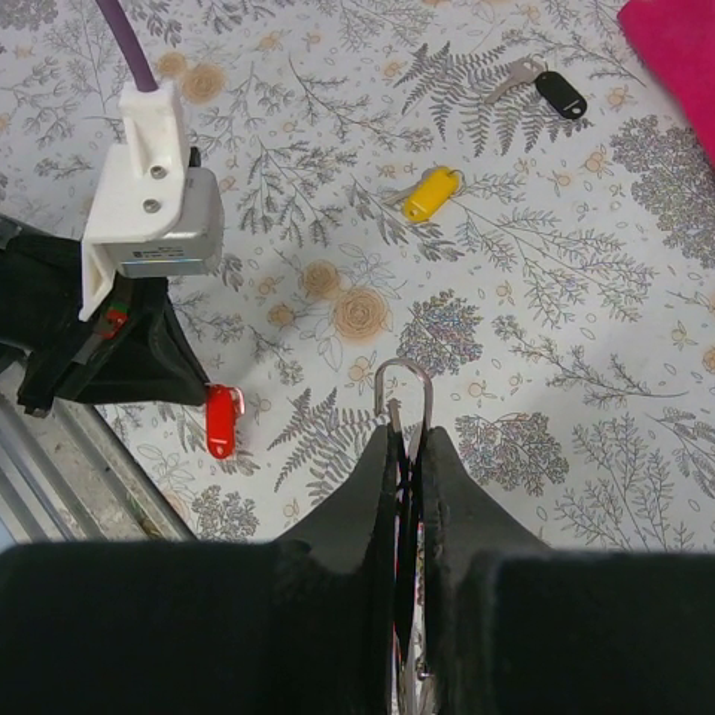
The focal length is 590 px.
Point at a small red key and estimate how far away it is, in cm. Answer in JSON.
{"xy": [224, 402], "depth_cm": 36.8}
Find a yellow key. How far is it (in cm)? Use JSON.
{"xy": [443, 182], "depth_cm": 42.5}
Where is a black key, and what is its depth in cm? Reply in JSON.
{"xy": [551, 85], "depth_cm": 44.0}
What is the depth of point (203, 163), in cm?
46.7
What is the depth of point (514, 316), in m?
0.394
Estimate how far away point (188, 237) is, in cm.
22.3
